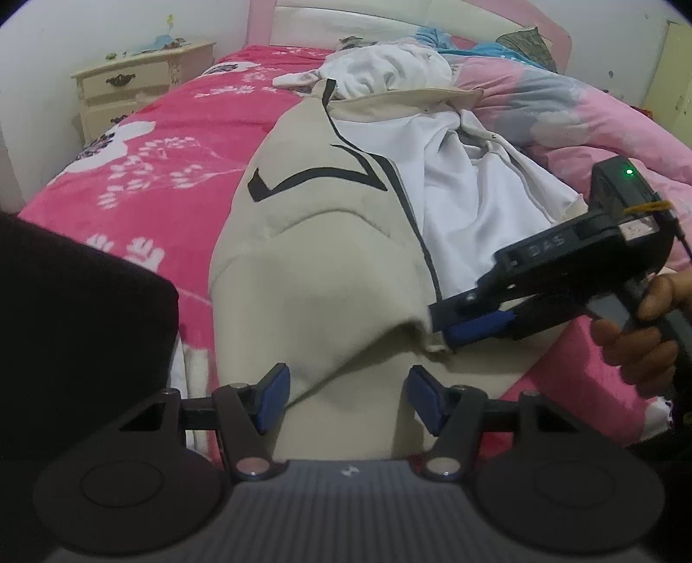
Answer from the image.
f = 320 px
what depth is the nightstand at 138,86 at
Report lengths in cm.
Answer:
Around 86.8 centimeters.
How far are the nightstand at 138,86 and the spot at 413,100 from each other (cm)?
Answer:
I get 110.9 centimeters.
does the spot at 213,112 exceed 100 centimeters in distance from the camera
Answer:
No.
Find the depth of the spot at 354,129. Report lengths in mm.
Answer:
477 millimeters.
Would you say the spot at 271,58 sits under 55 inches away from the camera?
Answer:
Yes.
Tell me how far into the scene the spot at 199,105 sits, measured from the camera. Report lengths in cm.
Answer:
I'd estimate 49.9 centimeters.
